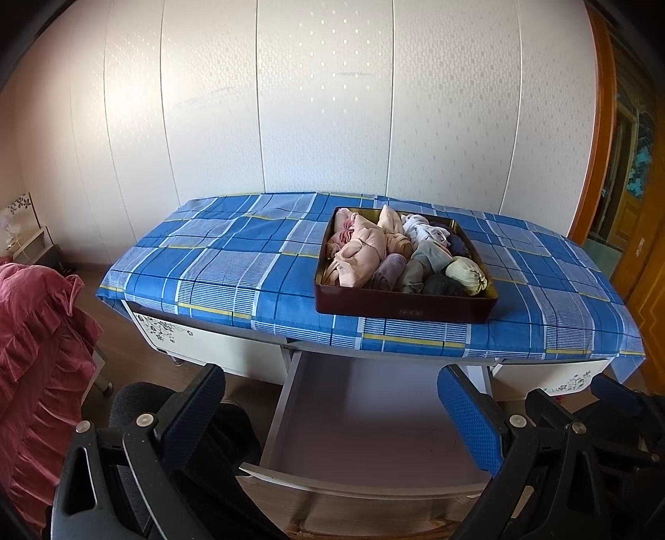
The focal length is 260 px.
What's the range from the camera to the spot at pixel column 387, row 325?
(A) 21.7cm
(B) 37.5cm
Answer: B
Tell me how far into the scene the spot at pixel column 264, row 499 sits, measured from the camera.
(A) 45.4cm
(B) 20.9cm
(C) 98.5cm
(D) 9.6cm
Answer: A
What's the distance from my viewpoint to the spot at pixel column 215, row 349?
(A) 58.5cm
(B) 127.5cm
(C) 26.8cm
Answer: A
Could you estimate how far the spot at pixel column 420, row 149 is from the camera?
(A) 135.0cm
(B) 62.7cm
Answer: B
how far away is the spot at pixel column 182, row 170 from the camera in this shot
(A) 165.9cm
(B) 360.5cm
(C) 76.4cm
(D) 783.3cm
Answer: C
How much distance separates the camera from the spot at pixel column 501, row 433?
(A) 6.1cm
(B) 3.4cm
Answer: A
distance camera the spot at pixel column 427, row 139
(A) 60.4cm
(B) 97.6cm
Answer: A
